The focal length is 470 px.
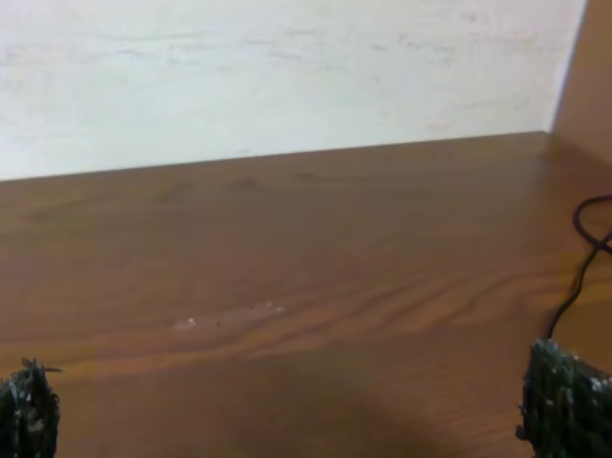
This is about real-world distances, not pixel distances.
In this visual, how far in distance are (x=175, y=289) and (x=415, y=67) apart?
437 mm

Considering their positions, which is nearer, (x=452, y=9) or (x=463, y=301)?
(x=463, y=301)

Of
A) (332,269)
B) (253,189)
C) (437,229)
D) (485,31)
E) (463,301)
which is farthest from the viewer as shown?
(485,31)

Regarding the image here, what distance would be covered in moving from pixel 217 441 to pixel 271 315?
4.37 inches

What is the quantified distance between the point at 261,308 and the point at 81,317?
13.9 centimetres

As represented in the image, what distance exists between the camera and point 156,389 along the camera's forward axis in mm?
297

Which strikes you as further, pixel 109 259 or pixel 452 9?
pixel 452 9

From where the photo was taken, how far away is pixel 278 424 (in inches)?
10.96

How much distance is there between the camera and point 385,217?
495mm

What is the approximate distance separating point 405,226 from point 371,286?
4.32 inches

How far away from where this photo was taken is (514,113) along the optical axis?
0.70 metres

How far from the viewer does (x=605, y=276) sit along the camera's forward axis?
0.41m

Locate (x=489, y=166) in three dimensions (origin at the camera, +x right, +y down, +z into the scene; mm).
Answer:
(231, -79, 609)

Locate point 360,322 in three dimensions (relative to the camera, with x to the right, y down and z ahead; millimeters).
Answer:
(41, 71, 356)

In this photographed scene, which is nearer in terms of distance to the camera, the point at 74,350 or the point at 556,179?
the point at 74,350

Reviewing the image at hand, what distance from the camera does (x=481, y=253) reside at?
440 mm

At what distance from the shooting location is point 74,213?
48.9 centimetres

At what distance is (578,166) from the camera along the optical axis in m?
0.61

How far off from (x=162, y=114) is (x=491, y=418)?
1.559 feet

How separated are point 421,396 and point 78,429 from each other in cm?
21.1

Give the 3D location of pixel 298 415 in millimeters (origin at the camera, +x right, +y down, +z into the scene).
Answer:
(-5, 114, 285)

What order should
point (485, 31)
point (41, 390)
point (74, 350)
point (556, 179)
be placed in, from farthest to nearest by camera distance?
point (485, 31), point (556, 179), point (74, 350), point (41, 390)

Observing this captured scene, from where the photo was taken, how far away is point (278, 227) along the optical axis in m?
0.47
